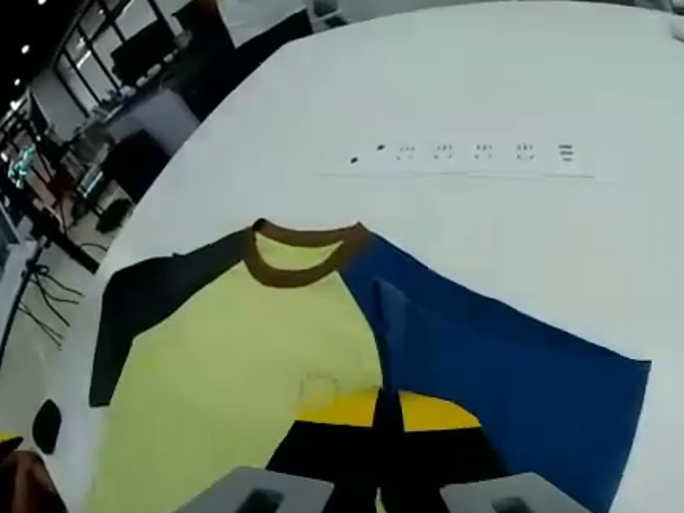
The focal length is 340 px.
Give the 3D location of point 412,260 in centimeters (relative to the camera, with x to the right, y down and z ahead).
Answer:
(5.5, 0.3, 26.2)

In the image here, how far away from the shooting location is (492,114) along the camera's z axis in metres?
0.331

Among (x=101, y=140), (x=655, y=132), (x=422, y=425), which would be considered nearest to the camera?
(x=422, y=425)

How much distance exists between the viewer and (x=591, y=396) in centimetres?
14.7

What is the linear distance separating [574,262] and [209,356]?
321 mm

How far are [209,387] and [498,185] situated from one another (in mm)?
317

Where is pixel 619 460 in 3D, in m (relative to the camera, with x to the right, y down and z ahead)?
(0.152, 0.124, 0.117)

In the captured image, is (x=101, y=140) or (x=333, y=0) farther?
(x=101, y=140)

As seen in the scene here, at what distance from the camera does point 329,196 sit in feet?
1.161

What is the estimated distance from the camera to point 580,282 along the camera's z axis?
0.643ft

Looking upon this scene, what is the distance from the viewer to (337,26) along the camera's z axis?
1.567 metres

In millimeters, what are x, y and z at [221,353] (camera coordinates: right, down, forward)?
(-111, 89, 289)

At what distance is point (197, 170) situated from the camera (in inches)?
21.43

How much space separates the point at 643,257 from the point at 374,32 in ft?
2.349

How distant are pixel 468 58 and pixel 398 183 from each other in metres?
0.287

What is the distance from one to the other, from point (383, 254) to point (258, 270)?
128mm

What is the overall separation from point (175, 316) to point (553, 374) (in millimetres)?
359

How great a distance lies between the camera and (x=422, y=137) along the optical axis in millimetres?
352

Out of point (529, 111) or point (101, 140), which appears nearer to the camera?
point (529, 111)

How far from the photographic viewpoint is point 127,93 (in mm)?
1961

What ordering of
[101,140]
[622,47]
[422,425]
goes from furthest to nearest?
[101,140] → [622,47] → [422,425]

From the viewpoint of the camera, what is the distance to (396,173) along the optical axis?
333mm

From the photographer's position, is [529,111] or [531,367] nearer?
[531,367]
